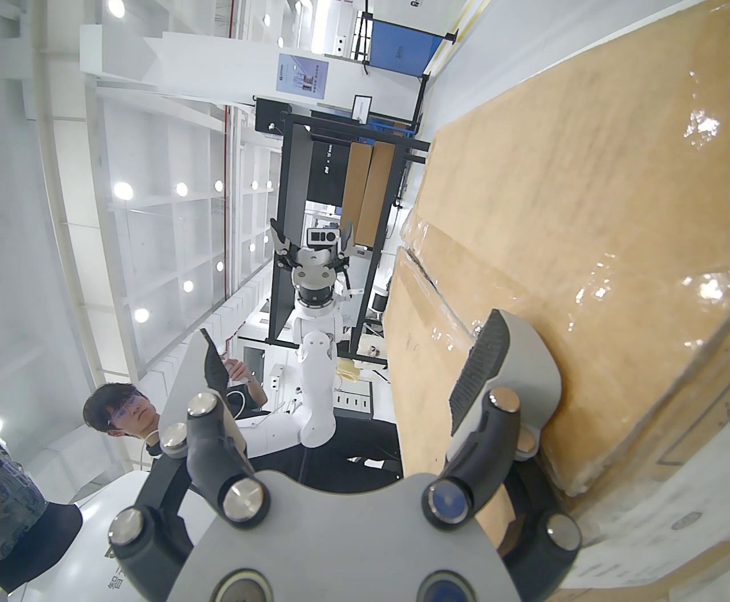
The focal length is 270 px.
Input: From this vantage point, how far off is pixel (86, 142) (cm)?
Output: 278.9 centimeters
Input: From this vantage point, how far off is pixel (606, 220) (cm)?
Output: 7.5 centimeters
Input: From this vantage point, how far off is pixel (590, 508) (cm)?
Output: 6.6 centimeters
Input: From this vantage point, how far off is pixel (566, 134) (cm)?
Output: 9.6 centimeters
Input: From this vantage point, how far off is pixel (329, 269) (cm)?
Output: 44.1 centimeters
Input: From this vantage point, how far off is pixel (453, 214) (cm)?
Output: 19.1 centimeters
